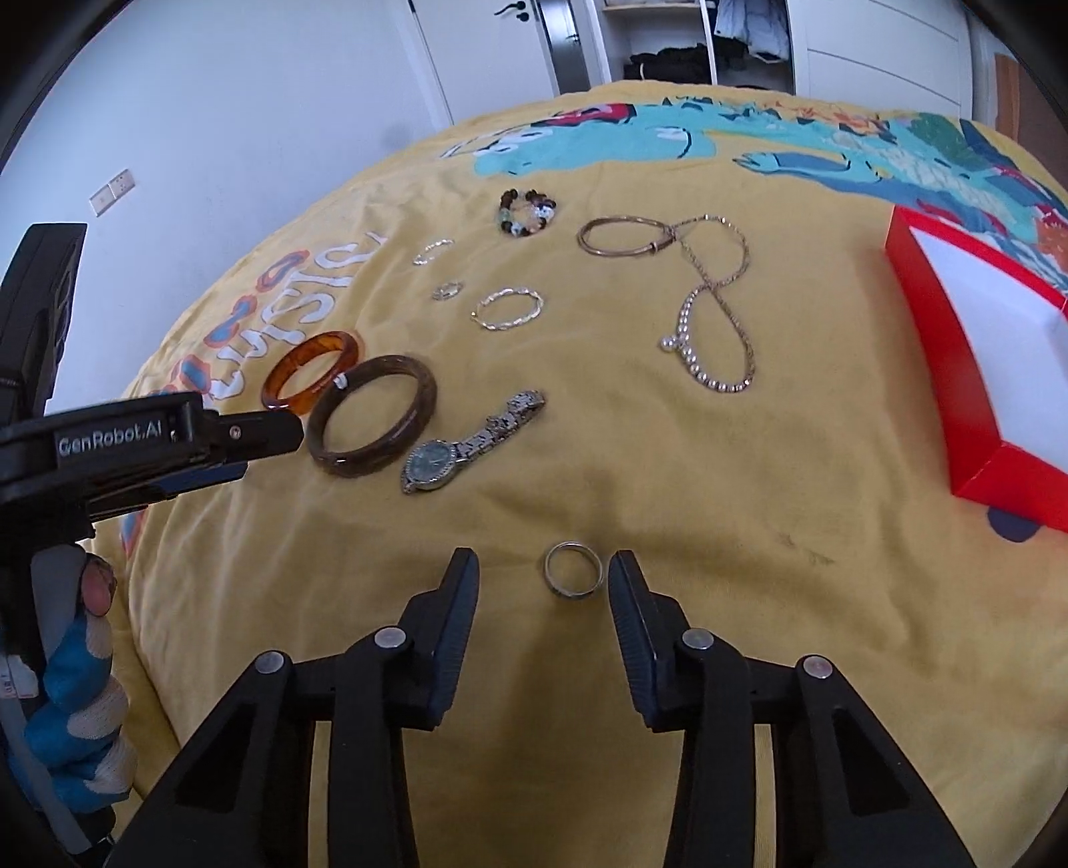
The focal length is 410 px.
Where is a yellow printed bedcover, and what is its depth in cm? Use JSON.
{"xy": [667, 521], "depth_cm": 13.2}
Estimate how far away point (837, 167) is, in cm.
28.2
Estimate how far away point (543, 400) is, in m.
0.176
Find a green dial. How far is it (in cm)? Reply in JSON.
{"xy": [430, 464], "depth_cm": 16.7}
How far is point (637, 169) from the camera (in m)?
0.307
